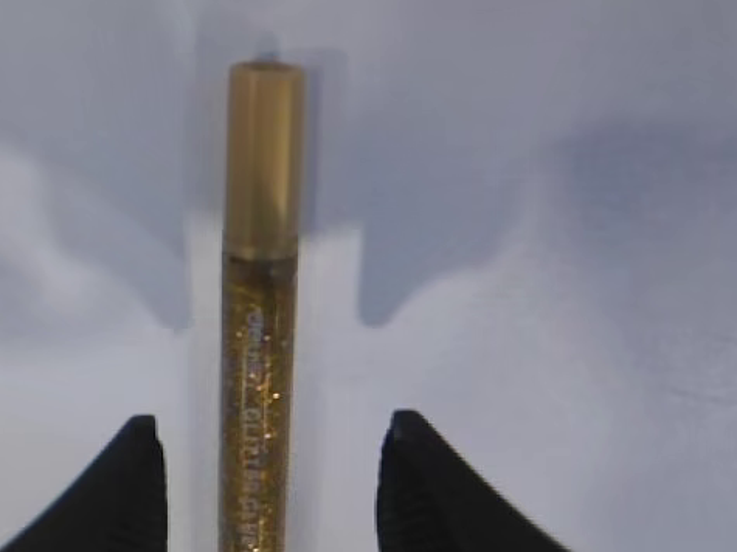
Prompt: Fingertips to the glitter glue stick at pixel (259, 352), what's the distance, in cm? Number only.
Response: 2.4

